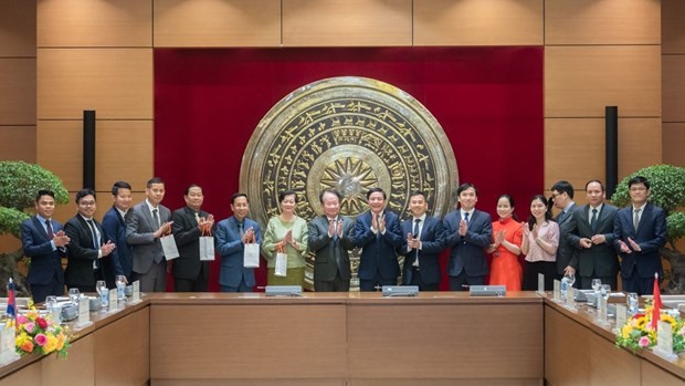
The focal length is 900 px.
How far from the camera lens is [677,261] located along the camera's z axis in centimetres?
616

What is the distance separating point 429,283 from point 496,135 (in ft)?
5.05

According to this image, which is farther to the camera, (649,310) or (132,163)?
(132,163)

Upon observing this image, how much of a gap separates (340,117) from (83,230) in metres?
2.27

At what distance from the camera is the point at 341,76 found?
6.84 metres

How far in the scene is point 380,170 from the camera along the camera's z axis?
6.91m

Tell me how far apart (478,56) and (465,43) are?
0.18m

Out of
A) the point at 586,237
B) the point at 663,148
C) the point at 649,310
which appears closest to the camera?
the point at 649,310

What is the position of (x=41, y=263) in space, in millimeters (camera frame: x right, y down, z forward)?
(-1816, 426, 5402)

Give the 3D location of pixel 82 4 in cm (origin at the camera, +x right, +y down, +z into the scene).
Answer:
(-196, -141, 673)

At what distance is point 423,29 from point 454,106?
0.64 m

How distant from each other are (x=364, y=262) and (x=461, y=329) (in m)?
1.23

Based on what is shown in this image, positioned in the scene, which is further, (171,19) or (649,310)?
(171,19)

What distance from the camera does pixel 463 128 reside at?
22.5ft

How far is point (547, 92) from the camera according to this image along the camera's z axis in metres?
6.68

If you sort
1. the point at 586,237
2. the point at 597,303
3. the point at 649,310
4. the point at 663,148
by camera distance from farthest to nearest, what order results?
the point at 663,148, the point at 586,237, the point at 597,303, the point at 649,310

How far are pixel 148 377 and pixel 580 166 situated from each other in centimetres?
353

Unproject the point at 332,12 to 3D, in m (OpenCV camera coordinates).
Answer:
(-0.08, -1.35, 6.73)

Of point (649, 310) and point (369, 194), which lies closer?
point (649, 310)

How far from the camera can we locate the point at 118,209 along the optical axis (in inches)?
231

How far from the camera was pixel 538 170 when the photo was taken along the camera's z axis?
22.2ft

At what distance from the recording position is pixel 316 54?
683cm

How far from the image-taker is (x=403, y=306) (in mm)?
4859
